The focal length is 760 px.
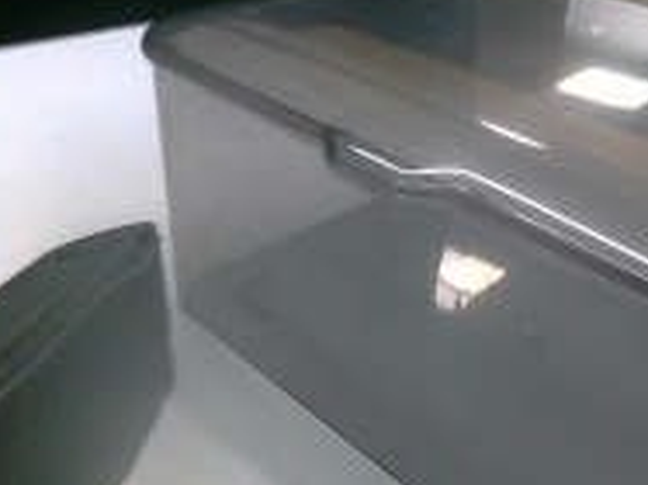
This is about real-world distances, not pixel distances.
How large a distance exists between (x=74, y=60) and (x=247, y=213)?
326 mm

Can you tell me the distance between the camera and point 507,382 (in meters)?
0.169

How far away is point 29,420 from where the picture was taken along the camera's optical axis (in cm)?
6.8

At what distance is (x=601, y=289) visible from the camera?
0.137 metres

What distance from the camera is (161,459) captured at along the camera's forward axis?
22.9 cm

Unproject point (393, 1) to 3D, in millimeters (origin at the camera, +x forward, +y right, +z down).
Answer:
(270, 26, -88)

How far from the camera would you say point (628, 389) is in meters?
0.143

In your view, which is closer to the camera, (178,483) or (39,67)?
(178,483)

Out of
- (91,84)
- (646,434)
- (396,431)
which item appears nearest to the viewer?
(646,434)

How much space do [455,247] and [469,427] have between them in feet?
0.162

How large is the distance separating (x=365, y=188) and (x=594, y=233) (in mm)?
60

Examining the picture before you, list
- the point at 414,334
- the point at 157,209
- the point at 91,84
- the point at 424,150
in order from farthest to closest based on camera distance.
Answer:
the point at 91,84 → the point at 157,209 → the point at 414,334 → the point at 424,150

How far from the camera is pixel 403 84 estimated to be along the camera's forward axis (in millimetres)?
197

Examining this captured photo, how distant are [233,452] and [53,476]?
16.3 centimetres

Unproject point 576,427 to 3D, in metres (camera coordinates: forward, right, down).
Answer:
(0.158, 0.055, 0.040)

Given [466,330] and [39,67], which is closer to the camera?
[466,330]

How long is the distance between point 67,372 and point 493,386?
119 mm

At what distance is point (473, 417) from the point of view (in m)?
0.183

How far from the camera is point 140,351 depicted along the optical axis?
8.7 cm

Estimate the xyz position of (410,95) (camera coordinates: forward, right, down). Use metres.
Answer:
(0.190, 0.023, -0.038)

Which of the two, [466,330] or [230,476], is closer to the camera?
[466,330]

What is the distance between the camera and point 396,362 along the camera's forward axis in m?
0.199

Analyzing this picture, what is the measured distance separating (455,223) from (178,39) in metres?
0.115
